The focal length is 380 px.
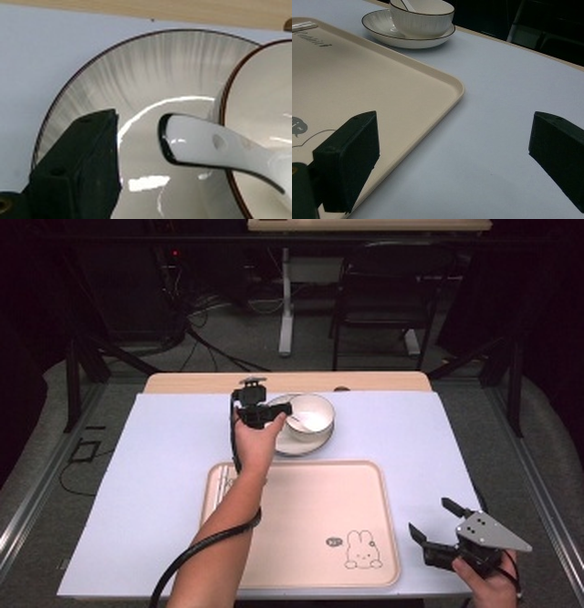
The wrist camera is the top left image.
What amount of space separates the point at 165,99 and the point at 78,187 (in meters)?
0.147

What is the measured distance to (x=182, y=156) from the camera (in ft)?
0.358

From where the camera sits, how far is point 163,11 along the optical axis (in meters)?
0.294

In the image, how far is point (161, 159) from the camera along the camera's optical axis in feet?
0.655

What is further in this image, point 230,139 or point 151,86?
point 151,86

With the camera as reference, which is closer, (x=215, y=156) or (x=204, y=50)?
(x=215, y=156)

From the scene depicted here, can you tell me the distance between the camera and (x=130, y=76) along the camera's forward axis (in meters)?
0.209

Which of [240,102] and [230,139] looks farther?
[240,102]

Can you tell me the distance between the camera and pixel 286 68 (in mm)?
175

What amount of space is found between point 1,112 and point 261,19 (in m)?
0.220

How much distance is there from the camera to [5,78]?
0.708 feet

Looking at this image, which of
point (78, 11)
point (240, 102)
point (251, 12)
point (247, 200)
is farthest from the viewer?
point (251, 12)

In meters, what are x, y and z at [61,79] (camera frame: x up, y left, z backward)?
(0.016, 0.047, -0.223)

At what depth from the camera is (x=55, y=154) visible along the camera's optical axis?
0.271 ft

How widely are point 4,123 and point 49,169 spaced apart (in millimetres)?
137

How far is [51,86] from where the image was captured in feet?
0.718

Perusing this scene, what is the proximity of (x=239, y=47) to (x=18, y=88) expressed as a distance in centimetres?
12.7

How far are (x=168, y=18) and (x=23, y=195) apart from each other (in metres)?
0.237

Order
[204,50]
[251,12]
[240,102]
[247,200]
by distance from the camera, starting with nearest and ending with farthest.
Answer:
1. [240,102]
2. [247,200]
3. [204,50]
4. [251,12]

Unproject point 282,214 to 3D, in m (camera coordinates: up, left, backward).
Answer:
(-0.058, -0.075, -0.195)

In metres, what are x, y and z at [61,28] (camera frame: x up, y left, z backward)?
(0.049, 0.050, -0.241)

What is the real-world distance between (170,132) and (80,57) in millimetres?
135

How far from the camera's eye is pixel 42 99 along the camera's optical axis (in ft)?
0.701
